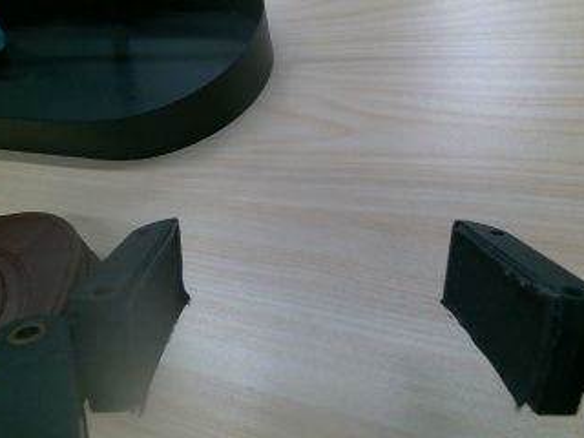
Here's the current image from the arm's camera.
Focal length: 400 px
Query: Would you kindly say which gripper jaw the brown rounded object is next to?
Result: The left one.
Query: farther from camera: the spot at (70, 333) or the tray located at (103, 137)?
Result: the tray located at (103, 137)
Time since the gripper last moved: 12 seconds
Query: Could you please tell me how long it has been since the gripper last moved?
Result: It has been 12 seconds since the gripper last moved.
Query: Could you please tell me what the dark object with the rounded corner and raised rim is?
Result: It looks like a dark tray with a raised rim.
Query: Range to the spot at (446, 322)? No need to be exact.
Result: approx. 147 millimetres
Query: Give the depth of the spot at (537, 371) relative to the camera. No need to be exact.
Result: approx. 71 millimetres
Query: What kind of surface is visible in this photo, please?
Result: A light wood-grain surface.
